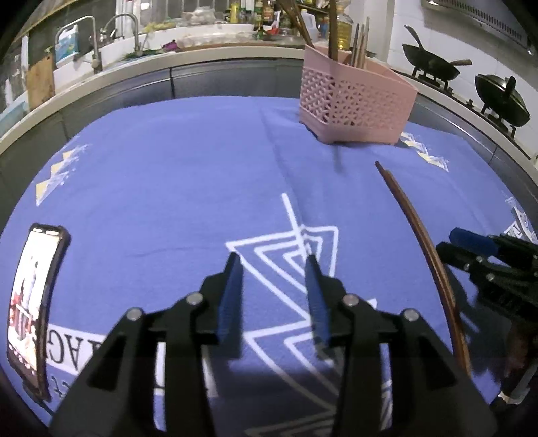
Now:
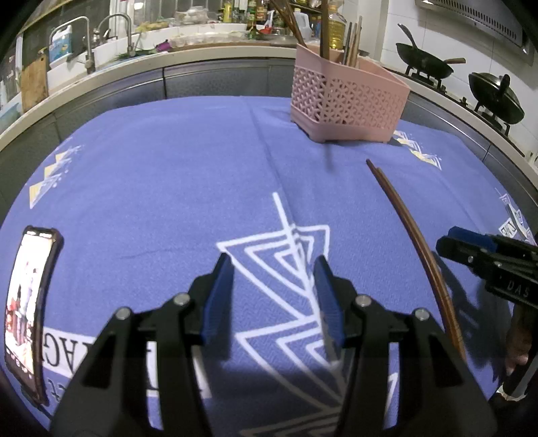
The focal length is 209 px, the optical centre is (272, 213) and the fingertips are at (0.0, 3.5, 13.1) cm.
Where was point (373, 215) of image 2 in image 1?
[381, 217]
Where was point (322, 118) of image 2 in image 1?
[330, 120]
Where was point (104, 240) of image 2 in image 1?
[112, 238]
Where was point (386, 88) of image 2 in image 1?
[394, 90]
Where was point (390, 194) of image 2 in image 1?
[398, 196]
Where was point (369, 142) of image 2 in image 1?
[377, 143]
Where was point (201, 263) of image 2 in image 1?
[212, 262]
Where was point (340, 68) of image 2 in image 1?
[348, 69]
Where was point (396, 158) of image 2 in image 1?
[404, 160]
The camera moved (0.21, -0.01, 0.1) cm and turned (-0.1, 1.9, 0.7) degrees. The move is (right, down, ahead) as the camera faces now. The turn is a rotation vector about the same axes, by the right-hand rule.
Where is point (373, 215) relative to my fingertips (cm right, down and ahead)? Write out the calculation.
Same point in image 1: (381, 217)
Lens distortion: too large to triangulate
Depth ≈ 17.0 cm
Right of the camera ≈ 9.0 cm
Down from the camera ≈ 0.2 cm
Offset = (right, down, depth) − fingertips = (9.0, 0.2, 17.0) − (0.0, 3.5, 13.1) = (9.0, -3.3, 3.9) cm
Would closing now pinch that exact spot? no
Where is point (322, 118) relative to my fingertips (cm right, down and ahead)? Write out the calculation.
Same point in image 1: (330, 120)
Lens distortion: too large to triangulate
Depth ≈ 22.3 cm
Right of the camera ≈ 5.9 cm
Down from the camera ≈ -11.1 cm
Offset = (right, down, depth) − fingertips = (5.9, -11.1, 22.3) − (0.0, 3.5, 13.1) = (5.9, -14.6, 9.2) cm
Would closing now pinch that exact spot? no
